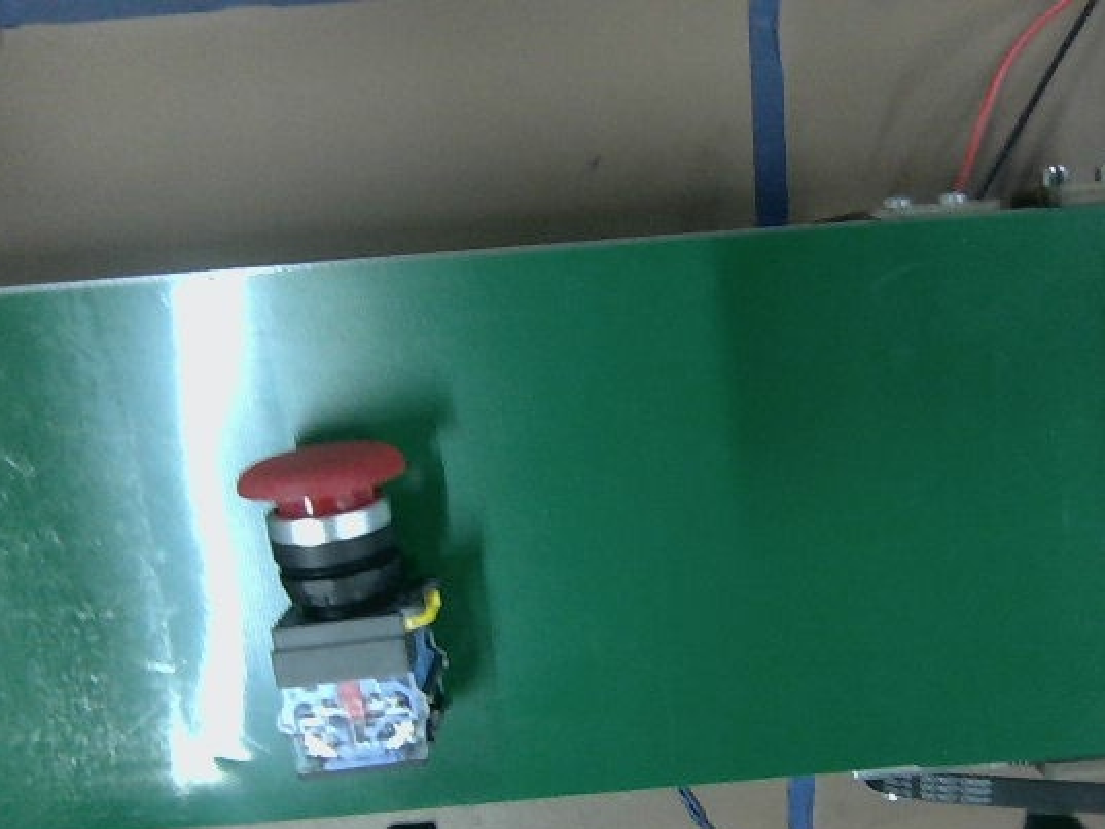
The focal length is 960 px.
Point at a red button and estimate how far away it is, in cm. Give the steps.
Pixel: (332, 478)
Edge pixels: (237, 490), (405, 469)
Span in pixels = √((405 - 237)² + (490 - 469)²) = 169 px
Real span ≈ 3.9 cm
Depth = focal length × real span / span in pixels = 960 × 3.9 / 169 = 22.2 cm
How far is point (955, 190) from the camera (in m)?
0.304
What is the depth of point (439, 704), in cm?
25.4
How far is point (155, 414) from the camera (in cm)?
24.4
